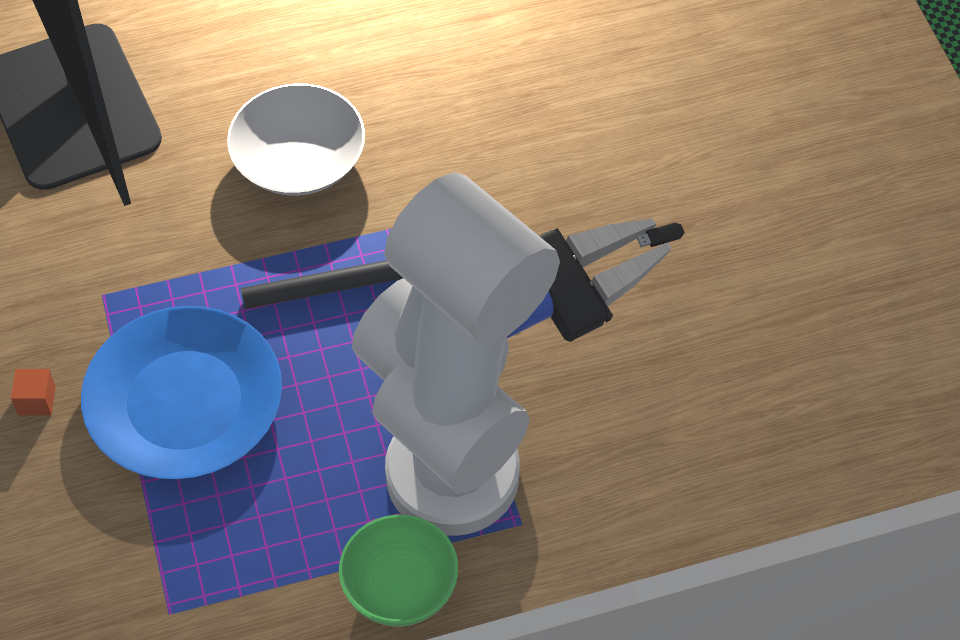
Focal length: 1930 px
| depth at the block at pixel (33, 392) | 6.9 ft |
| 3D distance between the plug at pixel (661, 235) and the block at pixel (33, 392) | 2.3 ft |
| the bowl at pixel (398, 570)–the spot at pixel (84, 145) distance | 2.2 ft |
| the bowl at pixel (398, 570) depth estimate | 6.7 ft |
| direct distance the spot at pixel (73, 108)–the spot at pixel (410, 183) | 1.4 ft |
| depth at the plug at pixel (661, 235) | 6.8 ft |
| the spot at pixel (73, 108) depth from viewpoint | 7.7 ft |
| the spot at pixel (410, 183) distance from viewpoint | 7.6 ft |
